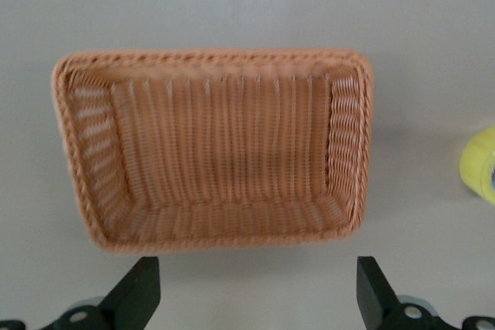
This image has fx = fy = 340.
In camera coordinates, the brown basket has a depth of 353 mm.
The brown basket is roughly 238 mm across.
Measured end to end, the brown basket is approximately 340 mm.
